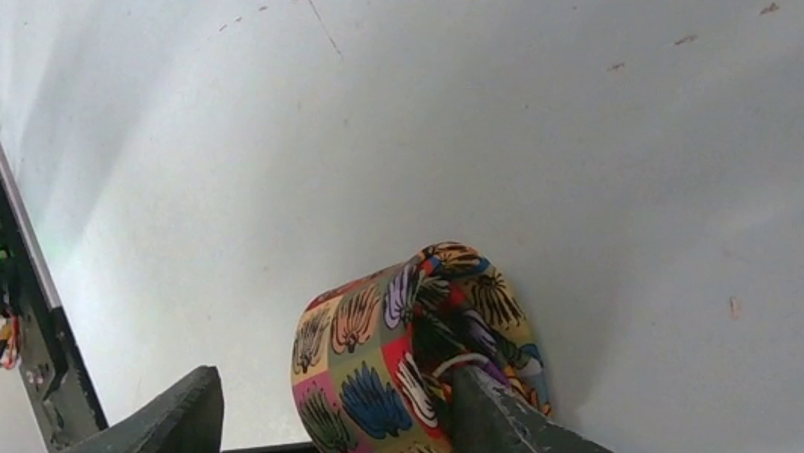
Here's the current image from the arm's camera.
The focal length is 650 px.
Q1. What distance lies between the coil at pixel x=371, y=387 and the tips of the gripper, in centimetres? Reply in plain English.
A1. The gap between the jaw tips and the coil at pixel x=371, y=387 is about 0.9cm.

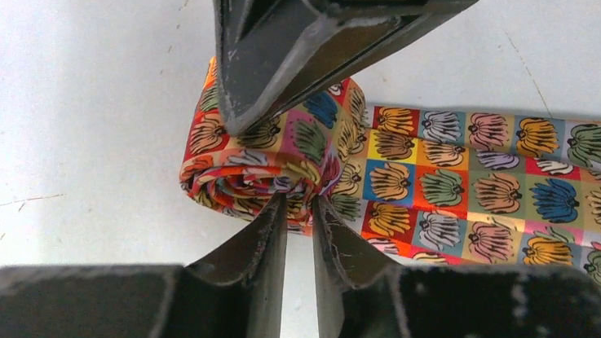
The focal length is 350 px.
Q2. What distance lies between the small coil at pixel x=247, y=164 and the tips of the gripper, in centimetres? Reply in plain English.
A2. The gap between the jaw tips and the small coil at pixel x=247, y=164 is about 3.6cm.

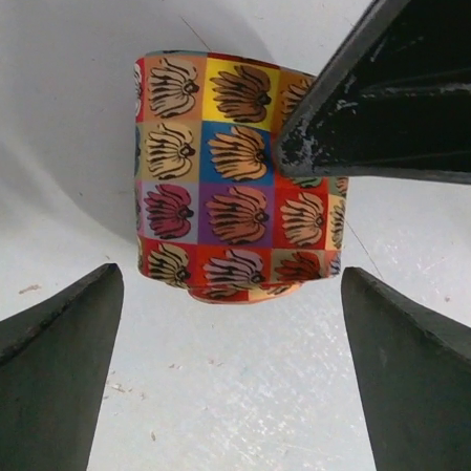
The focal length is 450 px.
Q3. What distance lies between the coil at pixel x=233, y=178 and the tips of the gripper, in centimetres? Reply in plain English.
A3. The gap between the jaw tips and the coil at pixel x=233, y=178 is about 3.3cm.

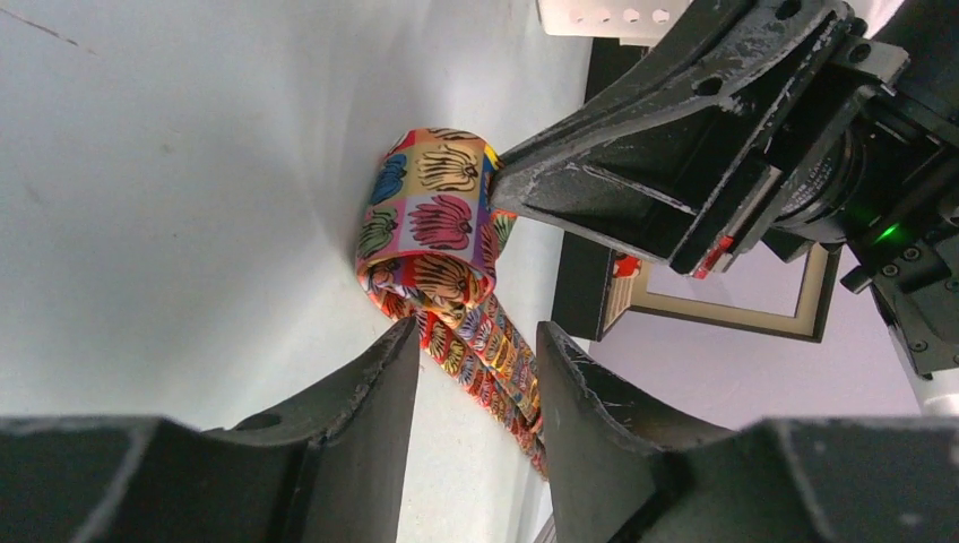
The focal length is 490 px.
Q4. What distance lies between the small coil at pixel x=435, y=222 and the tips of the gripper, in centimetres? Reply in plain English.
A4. The gap between the jaw tips and the small coil at pixel x=435, y=222 is about 3.5cm.

